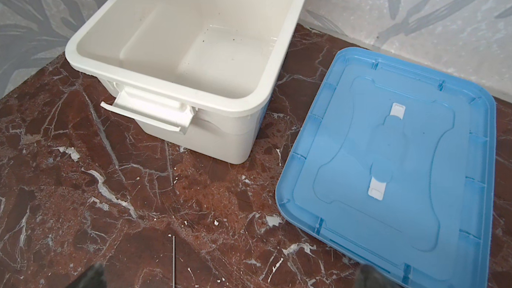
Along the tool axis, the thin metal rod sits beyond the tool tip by 18.2 cm.
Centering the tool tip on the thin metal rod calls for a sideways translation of 6.9 cm to the left.
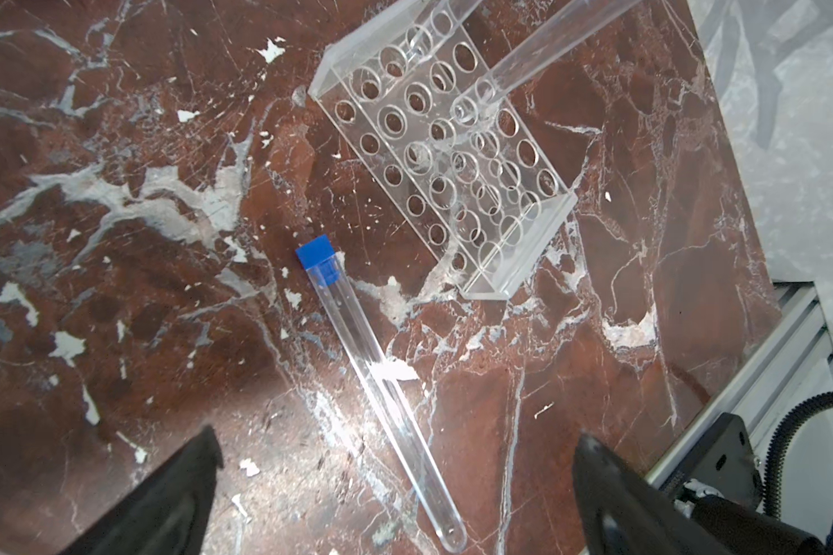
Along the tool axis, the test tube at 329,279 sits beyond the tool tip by 8.5 cm.
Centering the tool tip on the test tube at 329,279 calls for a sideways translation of 2.7 cm to the left.
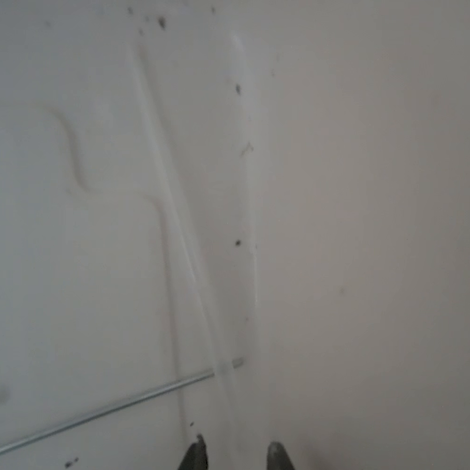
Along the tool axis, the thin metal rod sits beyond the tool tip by 1.6 cm.
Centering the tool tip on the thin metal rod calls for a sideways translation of 2.3 cm to the left.
